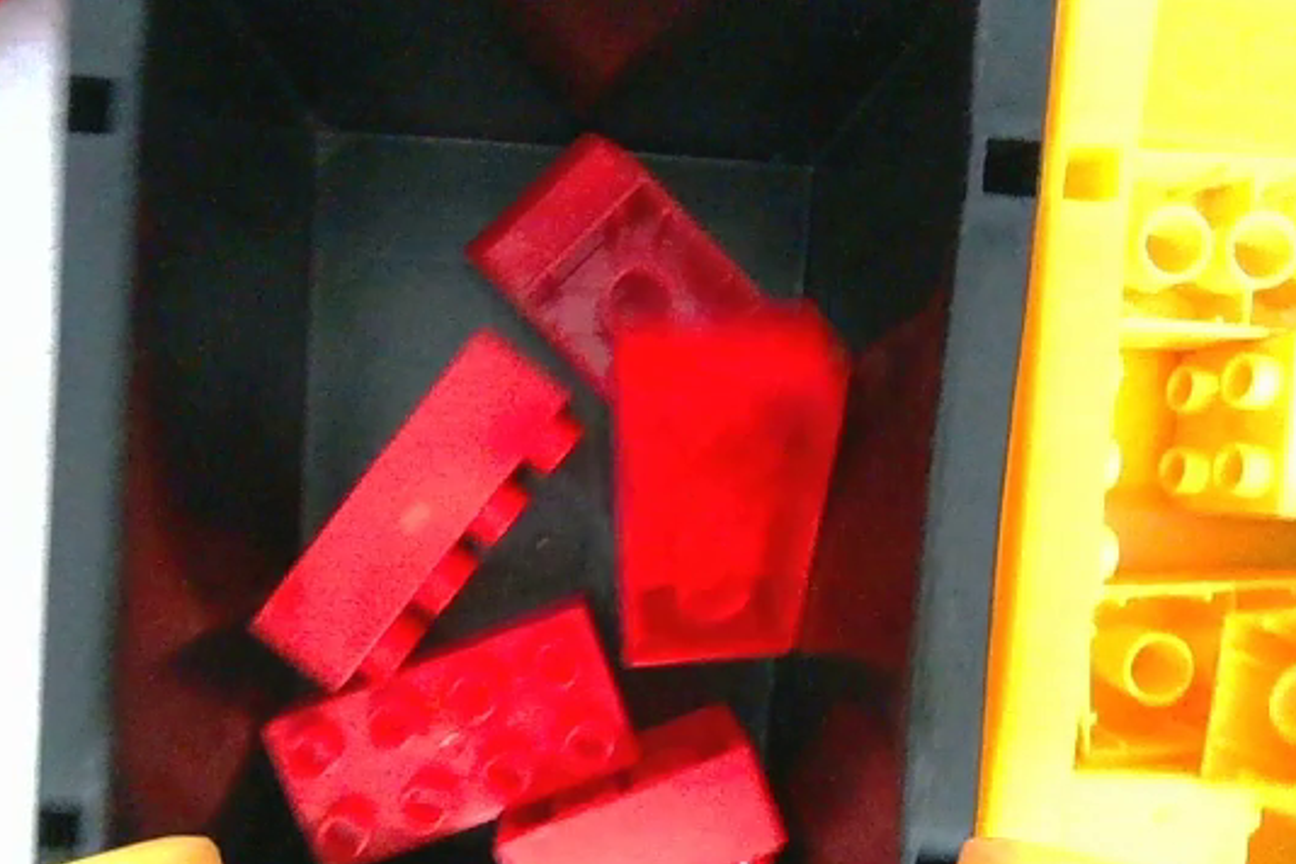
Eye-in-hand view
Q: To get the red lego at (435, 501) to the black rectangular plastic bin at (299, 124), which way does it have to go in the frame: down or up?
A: up
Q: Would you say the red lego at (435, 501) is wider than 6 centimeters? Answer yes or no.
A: no
